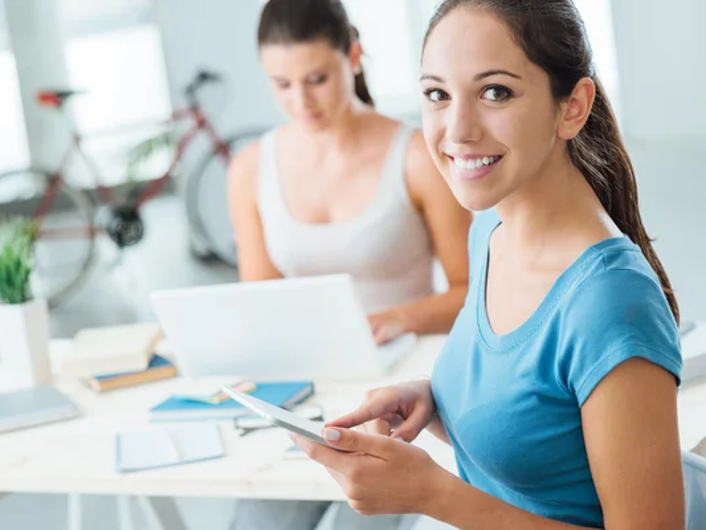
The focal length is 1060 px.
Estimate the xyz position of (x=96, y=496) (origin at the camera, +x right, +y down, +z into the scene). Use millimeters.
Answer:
(-502, 451, 2065)

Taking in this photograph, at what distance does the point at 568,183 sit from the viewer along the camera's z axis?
1196 mm

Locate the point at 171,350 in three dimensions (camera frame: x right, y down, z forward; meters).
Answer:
(-0.35, 0.17, 2.05)

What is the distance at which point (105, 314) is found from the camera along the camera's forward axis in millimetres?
5288

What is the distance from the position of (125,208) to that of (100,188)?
0.83ft

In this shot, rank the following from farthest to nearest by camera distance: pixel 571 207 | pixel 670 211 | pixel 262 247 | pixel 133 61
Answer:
pixel 133 61
pixel 670 211
pixel 262 247
pixel 571 207

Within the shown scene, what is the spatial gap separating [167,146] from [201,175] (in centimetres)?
37

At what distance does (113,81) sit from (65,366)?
511cm

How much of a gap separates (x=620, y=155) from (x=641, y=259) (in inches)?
8.2

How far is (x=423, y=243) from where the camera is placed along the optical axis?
2.26 m

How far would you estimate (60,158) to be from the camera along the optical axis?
22.1 feet

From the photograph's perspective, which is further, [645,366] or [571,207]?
[571,207]

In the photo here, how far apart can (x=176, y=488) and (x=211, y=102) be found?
187 inches

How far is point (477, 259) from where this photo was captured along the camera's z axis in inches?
56.1

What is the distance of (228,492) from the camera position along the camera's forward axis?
56.9 inches

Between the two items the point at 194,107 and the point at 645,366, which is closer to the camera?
the point at 645,366

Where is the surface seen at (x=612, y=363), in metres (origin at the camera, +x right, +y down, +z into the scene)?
(0.25, 0.09, 1.01)

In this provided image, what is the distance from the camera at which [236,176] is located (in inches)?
93.6

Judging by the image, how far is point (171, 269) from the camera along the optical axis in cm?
592

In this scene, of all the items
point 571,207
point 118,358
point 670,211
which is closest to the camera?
point 571,207

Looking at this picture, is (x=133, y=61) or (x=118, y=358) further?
(x=133, y=61)

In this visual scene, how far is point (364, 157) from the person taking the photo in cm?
228

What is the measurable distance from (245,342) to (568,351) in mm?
849
